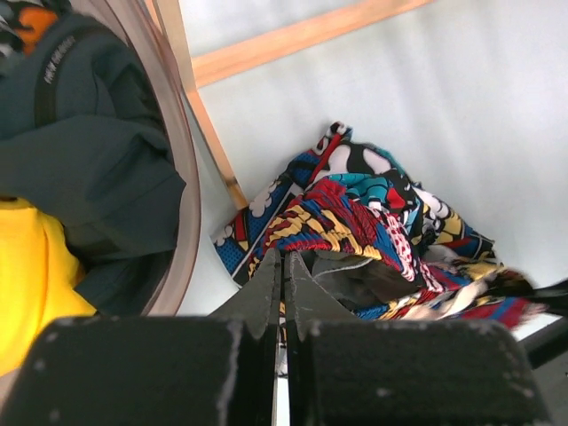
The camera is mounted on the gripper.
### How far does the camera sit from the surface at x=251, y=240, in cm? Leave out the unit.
36.7

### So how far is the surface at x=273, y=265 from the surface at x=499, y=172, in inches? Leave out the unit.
15.9

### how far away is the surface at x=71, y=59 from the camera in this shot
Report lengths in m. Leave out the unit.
0.223

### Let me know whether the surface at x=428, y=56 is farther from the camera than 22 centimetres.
yes

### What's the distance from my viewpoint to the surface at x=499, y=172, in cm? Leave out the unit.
41.6

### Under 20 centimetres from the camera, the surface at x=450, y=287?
no

